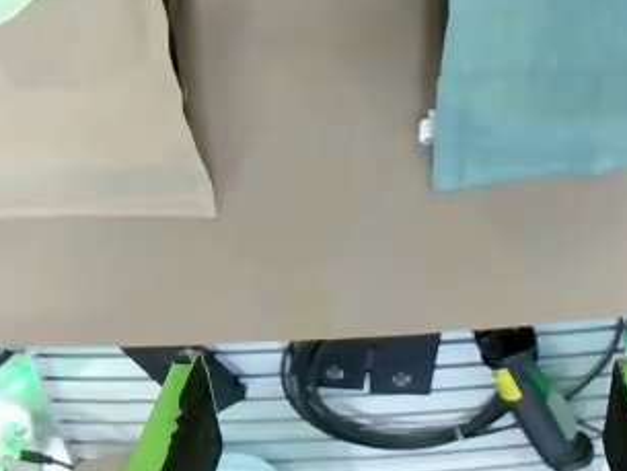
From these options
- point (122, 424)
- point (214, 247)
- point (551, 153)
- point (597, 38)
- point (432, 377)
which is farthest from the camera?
point (122, 424)

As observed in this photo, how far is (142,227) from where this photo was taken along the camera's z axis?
1.558 ft

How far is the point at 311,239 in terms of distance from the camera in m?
0.474

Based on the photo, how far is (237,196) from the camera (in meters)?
0.461

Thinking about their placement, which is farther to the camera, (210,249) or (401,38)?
(210,249)

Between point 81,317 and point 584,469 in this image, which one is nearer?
point 81,317

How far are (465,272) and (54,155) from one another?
26.8 cm

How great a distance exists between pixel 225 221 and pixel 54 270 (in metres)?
0.129

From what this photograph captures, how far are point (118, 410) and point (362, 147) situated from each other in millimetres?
454

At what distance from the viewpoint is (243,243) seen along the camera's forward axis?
47.8cm

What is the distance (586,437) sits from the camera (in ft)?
2.335

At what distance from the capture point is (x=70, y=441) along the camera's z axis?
2.543 ft

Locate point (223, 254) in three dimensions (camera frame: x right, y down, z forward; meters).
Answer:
(-0.058, 0.012, 0.482)

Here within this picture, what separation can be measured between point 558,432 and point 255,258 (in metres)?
0.385

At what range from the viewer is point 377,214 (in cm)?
46.3

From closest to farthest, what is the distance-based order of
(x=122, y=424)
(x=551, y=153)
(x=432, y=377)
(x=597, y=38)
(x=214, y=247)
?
(x=597, y=38) < (x=551, y=153) < (x=214, y=247) < (x=432, y=377) < (x=122, y=424)

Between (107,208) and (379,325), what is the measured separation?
195mm

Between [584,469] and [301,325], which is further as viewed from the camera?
[584,469]

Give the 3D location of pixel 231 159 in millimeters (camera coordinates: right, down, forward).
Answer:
(-50, -45, 448)

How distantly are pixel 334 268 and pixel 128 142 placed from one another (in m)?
0.154

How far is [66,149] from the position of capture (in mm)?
424

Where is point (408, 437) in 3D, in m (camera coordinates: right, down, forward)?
(0.094, 0.208, 0.752)

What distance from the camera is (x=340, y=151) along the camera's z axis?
0.443 m
